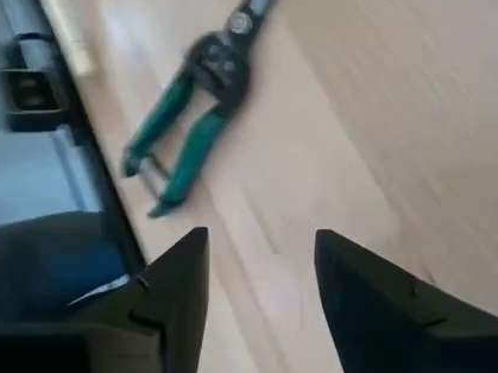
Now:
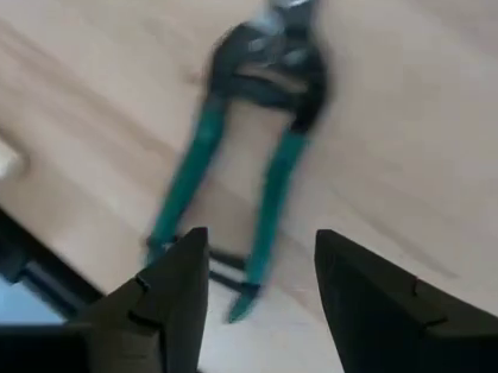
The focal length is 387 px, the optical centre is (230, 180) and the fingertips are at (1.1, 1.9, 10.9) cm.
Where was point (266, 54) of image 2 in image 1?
[218, 57]
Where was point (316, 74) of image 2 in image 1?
[236, 80]
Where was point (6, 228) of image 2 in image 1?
[79, 109]
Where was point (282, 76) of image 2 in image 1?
[221, 74]
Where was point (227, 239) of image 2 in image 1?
[167, 158]
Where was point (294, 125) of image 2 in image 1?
[217, 107]
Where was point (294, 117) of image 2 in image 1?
[220, 102]
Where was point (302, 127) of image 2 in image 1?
[223, 112]
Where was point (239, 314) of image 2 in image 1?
[161, 213]
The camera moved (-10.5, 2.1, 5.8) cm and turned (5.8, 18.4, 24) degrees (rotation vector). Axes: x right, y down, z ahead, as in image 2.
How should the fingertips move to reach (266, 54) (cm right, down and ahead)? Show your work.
In image 1: (218, 57)
Lens distortion: small
With the camera's turn undone = (218, 57) rotated by (-5.8, -18.4, -24) degrees = (48, 133)
Disparity in x = 48 - 266 = -218 px
Pixels from centre = 48 - 230 = -182 px
Depth = (focal length × move right - pixels from centre × move ahead) / disparity = (387 × (-10.5) - (-182) × 5.8) / (-218) = (-4063.5 - (-1055.6)) / (-218) = -3007.9 / (-218) = 13.8 cm
Right of the camera = (x - centre x) × depth / focal length = (266 - 230) × 13.8 / 387 = 1.3 cm
Down from the camera = (y - centre y) × depth / focal length = (54 - 180) × 13.8 / 387 = -4.5 cm
Offset = (right, down, depth) - fingertips = (1.3, -4.5, 13.8) - (1.1, 1.9, 10.9) = (0.2, -6.4, 2.9) cm
Would the fingertips close on that exact spot? no
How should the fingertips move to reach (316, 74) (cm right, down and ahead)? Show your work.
In image 1: (236, 80)
Lens distortion: small
With the camera's turn undone = (236, 80) rotated by (-5.8, -18.4, -24) degrees = (77, 148)
Disparity in x = 77 - 316 = -239 px
Pixels from centre = 77 - 230 = -153 px
Depth = (focal length × move right - pixels from centre × move ahead) / disparity = (387 × (-10.5) - (-153) × 5.8) / (-239) = (-4063.5 - (-887.4)) / (-239) = -3176.1 / (-239) = 13.3 cm
Right of the camera = (x - centre x) × depth / focal length = (316 - 230) × 13.3 / 387 = 3.0 cm
Down from the camera = (y - centre y) × depth / focal length = (74 - 180) × 13.3 / 387 = -3.6 cm
Offset = (right, down, depth) - fingertips = (3.0, -3.6, 13.3) - (1.1, 1.9, 10.9) = (1.9, -5.5, 2.4) cm
Would the fingertips close on that exact spot? no
